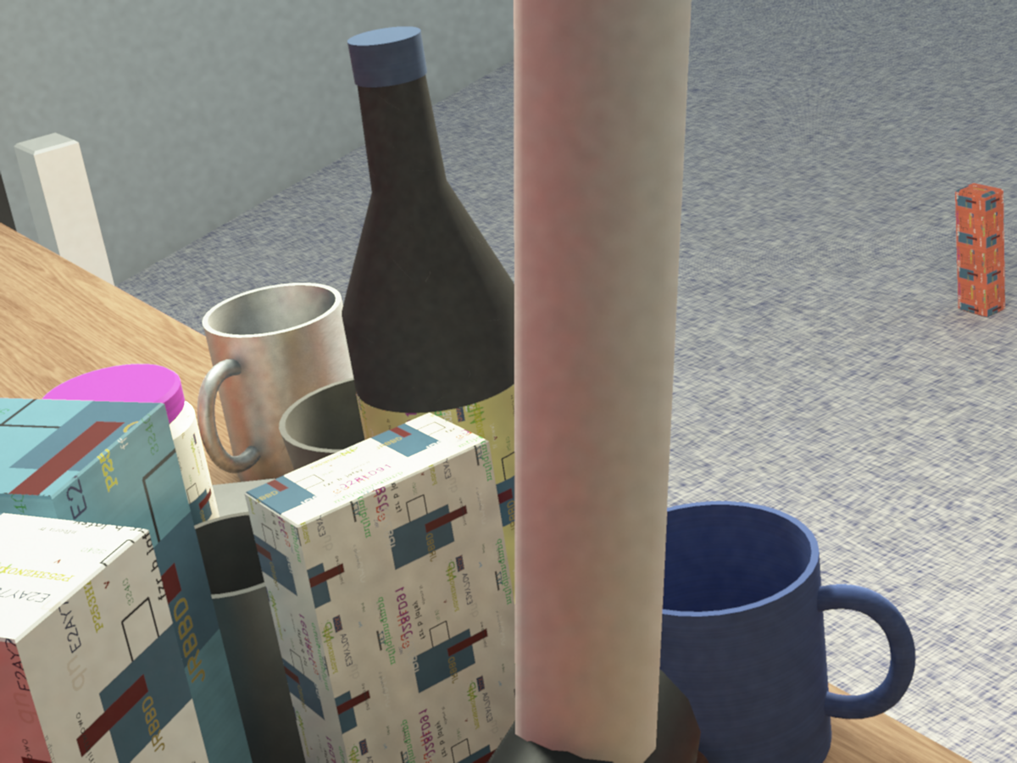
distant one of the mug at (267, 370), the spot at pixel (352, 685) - the mug at (267, 370)
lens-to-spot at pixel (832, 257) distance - 356.4 centimeters
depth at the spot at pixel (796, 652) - 64.5 centimeters
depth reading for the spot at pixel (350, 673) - 61.8 centimeters
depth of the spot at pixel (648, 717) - 47.1 centimeters
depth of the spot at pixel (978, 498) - 254.2 centimeters
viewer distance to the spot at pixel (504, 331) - 69.1 centimeters
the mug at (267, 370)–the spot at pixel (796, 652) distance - 40.7 centimeters
